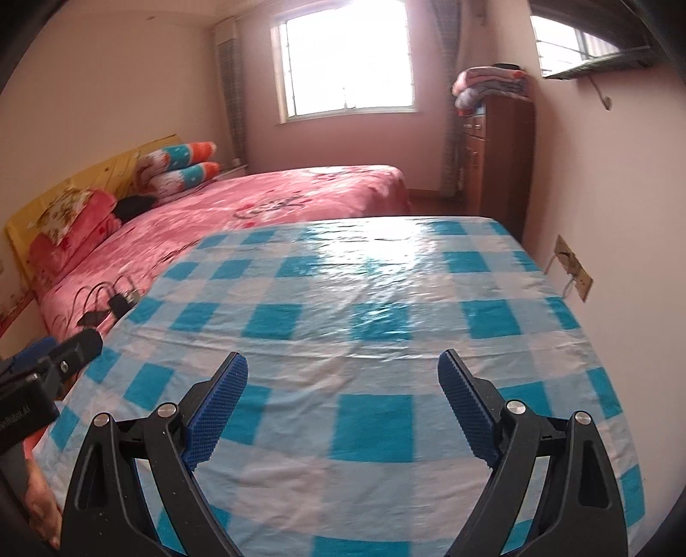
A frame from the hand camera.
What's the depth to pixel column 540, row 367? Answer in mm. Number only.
176
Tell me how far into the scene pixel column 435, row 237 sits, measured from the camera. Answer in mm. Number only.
394
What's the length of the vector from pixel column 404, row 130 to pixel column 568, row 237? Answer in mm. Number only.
1889
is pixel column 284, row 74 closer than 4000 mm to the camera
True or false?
true
